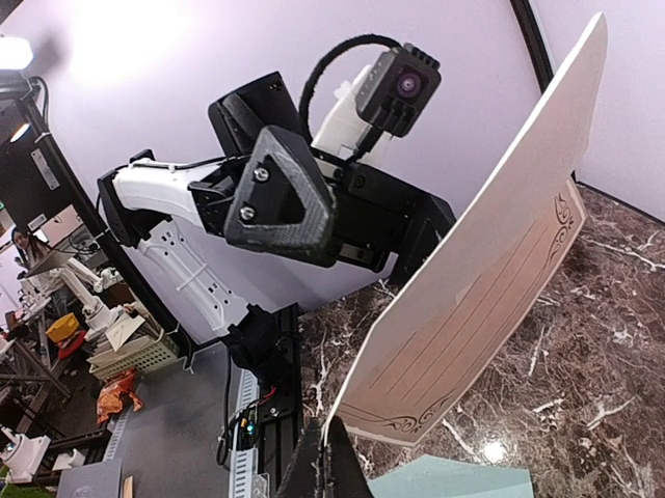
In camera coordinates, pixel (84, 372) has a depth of 275.8 cm.
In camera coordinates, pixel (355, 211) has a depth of 22.3 cm.
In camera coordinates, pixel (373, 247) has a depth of 23.9 cm.
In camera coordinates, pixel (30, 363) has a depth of 241.1 cm.
